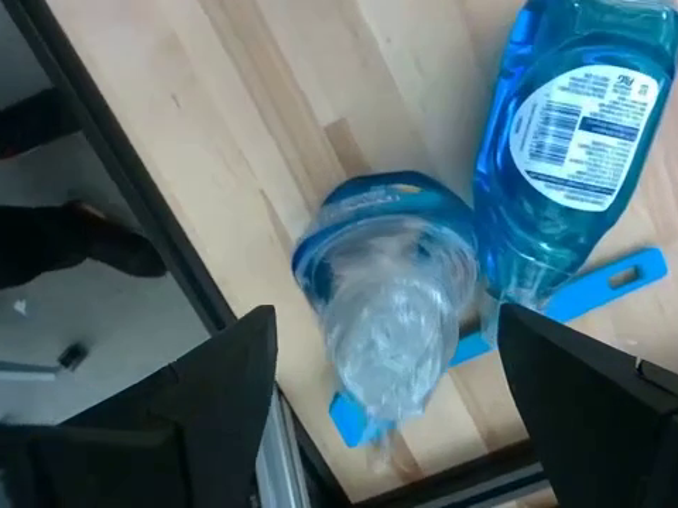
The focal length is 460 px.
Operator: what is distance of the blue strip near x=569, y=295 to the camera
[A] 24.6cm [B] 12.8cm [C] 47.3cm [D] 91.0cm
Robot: [A] 24.6cm
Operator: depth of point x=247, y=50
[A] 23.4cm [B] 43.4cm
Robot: [A] 23.4cm
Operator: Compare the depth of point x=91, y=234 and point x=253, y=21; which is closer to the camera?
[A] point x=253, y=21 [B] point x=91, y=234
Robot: [A] point x=253, y=21
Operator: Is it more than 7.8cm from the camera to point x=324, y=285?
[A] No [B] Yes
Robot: [B] Yes
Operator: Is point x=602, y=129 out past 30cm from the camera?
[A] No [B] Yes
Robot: [A] No
